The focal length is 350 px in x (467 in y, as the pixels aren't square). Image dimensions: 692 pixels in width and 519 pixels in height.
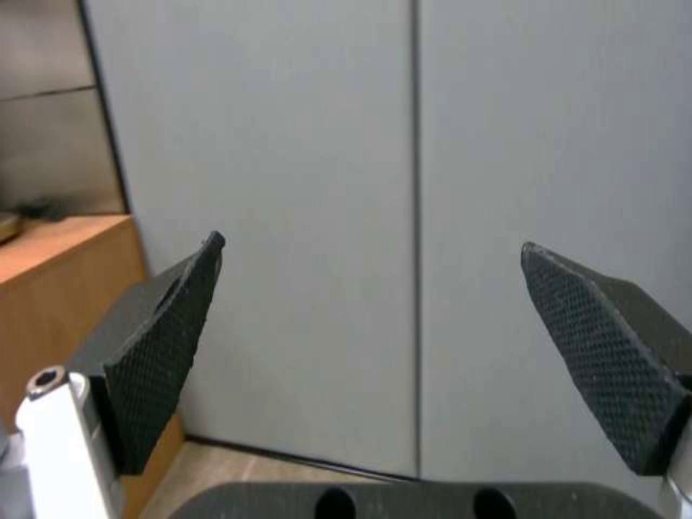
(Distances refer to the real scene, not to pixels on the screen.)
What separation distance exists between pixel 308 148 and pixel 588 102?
0.394 meters

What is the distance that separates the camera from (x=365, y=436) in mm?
706

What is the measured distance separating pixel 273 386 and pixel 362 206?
35.3cm

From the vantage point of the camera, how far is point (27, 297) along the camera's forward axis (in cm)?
49.7

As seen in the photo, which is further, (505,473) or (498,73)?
(505,473)

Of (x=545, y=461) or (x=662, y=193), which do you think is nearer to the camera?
(x=662, y=193)

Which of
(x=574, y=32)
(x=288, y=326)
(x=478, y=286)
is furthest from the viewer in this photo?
(x=288, y=326)

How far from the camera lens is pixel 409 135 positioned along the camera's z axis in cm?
51.9

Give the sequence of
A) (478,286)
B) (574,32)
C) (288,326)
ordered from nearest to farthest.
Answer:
(574,32)
(478,286)
(288,326)

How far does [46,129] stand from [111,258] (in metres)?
0.250

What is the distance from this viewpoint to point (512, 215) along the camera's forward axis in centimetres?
51.6

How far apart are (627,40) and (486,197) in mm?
212

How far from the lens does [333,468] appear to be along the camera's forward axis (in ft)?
2.463

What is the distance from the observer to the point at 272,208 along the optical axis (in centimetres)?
60.8

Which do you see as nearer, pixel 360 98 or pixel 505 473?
pixel 360 98

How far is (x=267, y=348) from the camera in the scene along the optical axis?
0.700 meters

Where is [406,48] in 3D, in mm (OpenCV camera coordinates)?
(82, -221, 487)

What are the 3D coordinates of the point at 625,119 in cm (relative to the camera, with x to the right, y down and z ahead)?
(36.0, -13.6, 44.8)

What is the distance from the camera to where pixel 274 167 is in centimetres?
58.4

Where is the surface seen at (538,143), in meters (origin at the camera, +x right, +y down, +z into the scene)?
(0.264, -0.120, 0.480)

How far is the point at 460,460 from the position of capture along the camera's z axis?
668 mm

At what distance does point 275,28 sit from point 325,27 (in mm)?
78

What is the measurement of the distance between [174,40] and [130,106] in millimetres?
133
